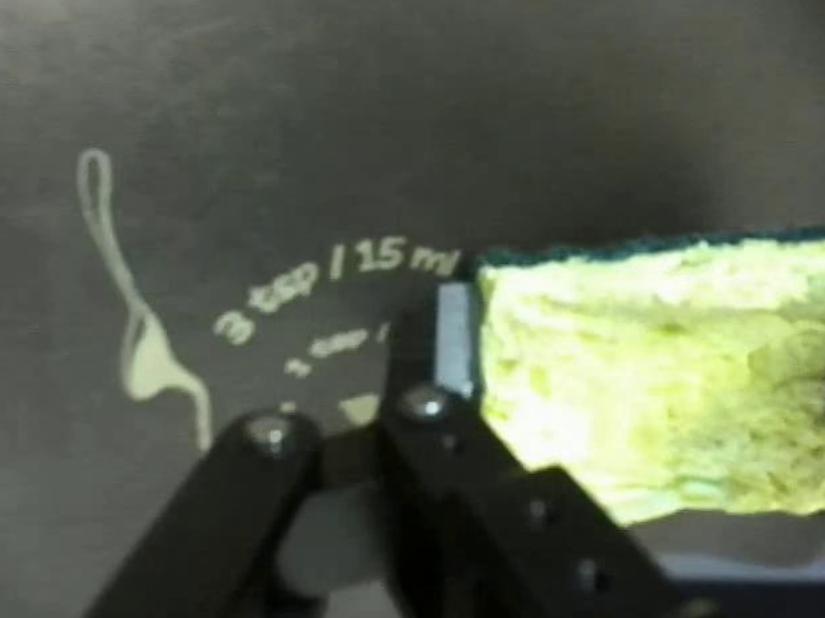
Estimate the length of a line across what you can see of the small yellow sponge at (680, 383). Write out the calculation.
Actual size ≈ 4.5 cm
Endpoints: (671, 244), (690, 509)
Size in the image = √((690 − 671)² + (509 − 244)²) = 266 px
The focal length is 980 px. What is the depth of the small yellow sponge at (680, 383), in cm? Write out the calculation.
Depth = focal length × actual size ÷ size in the image = 980 × 4.5 ÷ 266 = 16.6 cm
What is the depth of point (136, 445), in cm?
16.9
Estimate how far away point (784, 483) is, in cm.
16.0
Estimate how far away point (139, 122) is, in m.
0.147
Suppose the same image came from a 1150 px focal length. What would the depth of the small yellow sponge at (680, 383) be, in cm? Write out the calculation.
Depth = focal length × actual size ÷ size in the image = 1150 × 4.5 ÷ 266 = 19.5 cm
